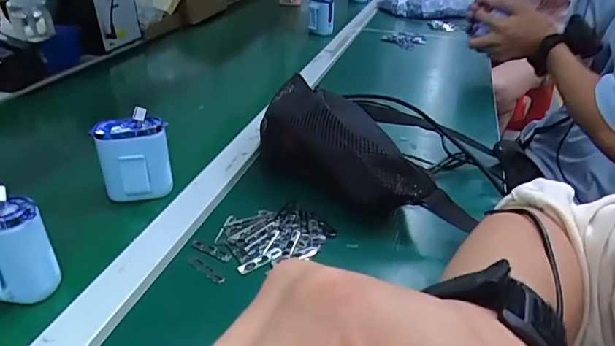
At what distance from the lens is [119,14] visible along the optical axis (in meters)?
0.910

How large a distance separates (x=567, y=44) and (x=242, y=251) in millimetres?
613

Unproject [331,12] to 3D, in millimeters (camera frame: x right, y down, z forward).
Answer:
(56, -379, 1067)

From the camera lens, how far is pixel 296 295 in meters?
0.118

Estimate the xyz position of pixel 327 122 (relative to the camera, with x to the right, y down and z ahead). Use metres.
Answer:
(0.021, -0.053, 0.470)

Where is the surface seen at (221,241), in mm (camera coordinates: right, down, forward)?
(-81, 65, 429)

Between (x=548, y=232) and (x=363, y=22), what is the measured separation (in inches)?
36.53

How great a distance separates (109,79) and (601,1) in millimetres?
885

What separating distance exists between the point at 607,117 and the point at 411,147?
0.241 metres

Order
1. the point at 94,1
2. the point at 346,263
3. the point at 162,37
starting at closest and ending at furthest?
1. the point at 346,263
2. the point at 94,1
3. the point at 162,37

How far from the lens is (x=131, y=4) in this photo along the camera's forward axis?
0.952m

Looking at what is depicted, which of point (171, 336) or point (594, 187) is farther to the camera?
point (594, 187)

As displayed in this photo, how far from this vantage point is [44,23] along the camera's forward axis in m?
0.775

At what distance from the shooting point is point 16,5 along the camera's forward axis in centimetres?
75.5

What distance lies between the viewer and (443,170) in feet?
1.795

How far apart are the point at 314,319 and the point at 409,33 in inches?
40.95

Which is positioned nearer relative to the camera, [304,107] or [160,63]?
[304,107]

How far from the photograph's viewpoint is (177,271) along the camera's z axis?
0.391 metres

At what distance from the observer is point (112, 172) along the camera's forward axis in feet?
1.513

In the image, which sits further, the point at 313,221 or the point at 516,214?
the point at 313,221

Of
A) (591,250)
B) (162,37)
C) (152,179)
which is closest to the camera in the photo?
(591,250)

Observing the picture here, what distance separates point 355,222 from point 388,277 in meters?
0.063

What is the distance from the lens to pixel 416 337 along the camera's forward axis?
117 mm
